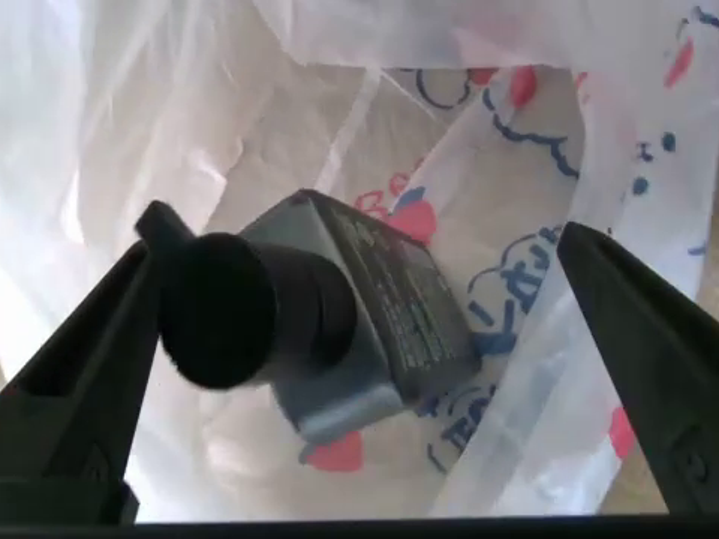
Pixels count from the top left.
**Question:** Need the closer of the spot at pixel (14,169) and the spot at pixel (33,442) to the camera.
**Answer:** The closer one is the spot at pixel (33,442).

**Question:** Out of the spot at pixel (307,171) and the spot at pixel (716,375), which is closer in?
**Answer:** The spot at pixel (716,375) is closest.

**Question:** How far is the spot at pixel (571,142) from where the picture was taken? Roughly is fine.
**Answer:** Approximately 184 mm.

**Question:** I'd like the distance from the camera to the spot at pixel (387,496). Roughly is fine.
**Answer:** I'd say 195 mm.

